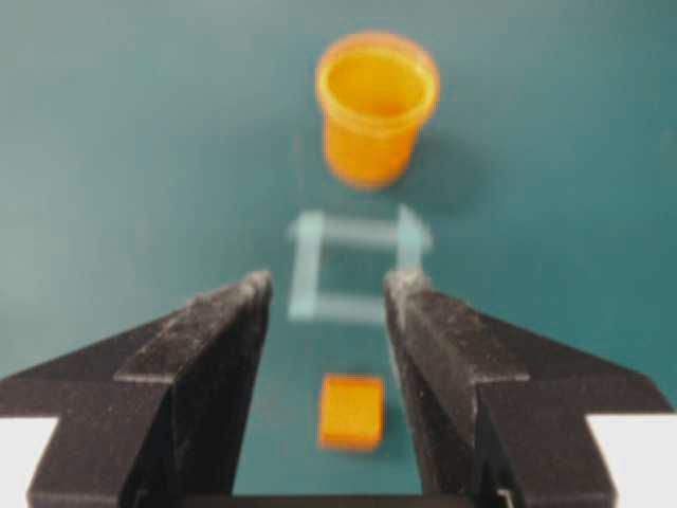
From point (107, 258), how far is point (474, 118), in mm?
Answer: I'd say 228 mm.
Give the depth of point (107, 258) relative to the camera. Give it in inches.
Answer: The depth is 14.0 in.
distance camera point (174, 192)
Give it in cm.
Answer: Maybe 37.8 cm.
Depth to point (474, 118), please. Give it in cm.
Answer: Maybe 41.8 cm.
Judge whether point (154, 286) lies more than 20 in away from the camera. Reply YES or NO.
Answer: NO.
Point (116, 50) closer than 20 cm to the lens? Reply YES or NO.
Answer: NO.
